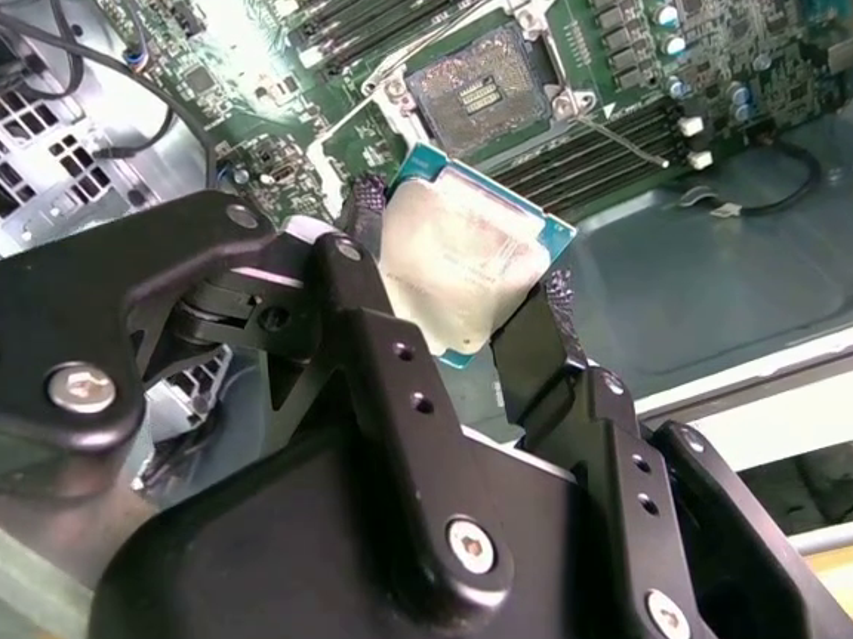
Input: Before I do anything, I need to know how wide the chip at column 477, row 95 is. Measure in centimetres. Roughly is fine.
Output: 6
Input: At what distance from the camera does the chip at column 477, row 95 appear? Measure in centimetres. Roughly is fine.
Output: 29
